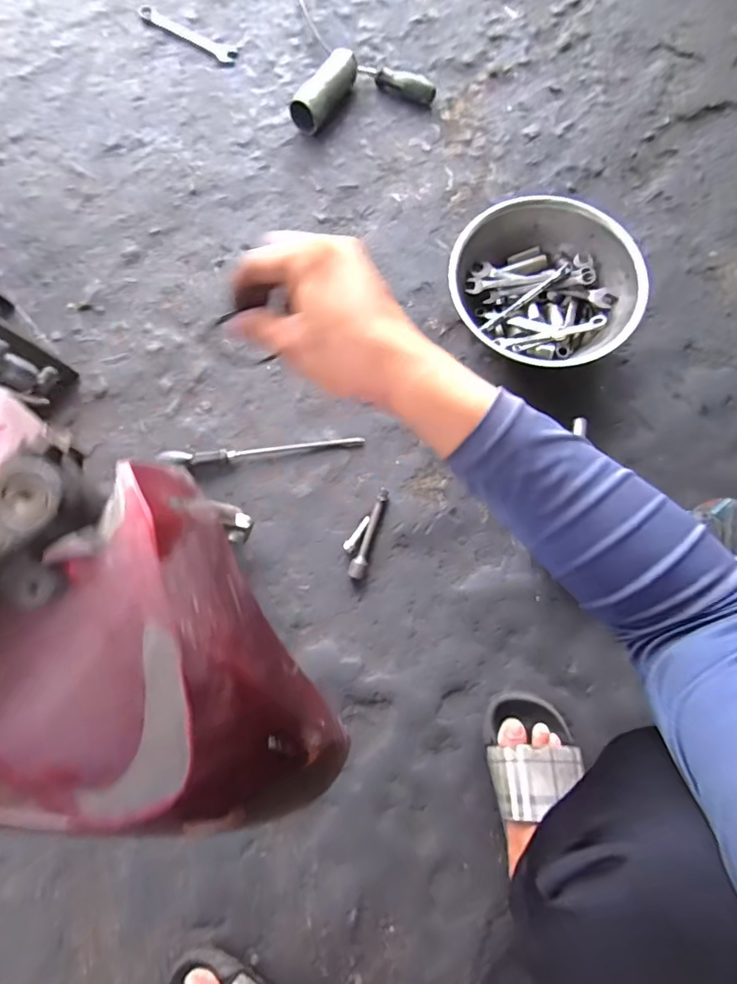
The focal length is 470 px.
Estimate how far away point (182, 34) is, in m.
0.826
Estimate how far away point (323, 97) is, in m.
0.752
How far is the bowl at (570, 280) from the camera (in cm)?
69.1
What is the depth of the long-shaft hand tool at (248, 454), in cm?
68.4
